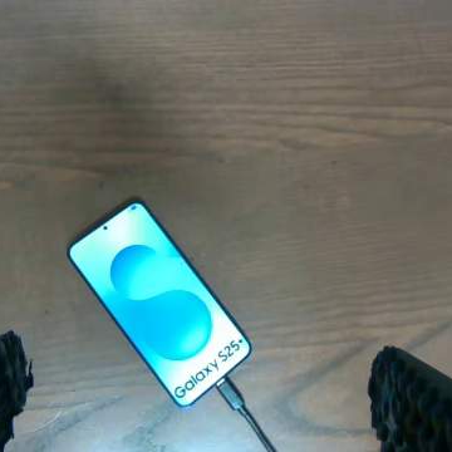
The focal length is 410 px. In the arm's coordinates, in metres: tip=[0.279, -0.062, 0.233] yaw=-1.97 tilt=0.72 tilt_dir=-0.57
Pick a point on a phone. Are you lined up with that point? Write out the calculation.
Phone: at (180, 328)
Spot straight below the gripper: (152, 343)
Offset right in the picture ≈ 0.021 m
Offset up in the picture ≈ 0.012 m
Picture right, in the arm's axes = (cos(yaw), sin(yaw)) = (cos(-1.97), sin(-1.97)) = (-0.389, -0.921)
Picture up, in the arm's axes = (-sin(yaw), cos(yaw)) = (0.921, -0.389)
Move = offset right × picture right + offset up × picture up = 0.021 × (-0.389, -0.921) + 0.012 × (0.921, -0.389) = (0.003, -0.024) m
Target = tip + move = (0.279, -0.062) + (0.003, -0.024) = (0.282, -0.086) m
Length of the move = √(0.003² + (-0.024)²) = 0.024 m
Lined up (within 0.02 m)? 0.024 ≥ 0.02, so no
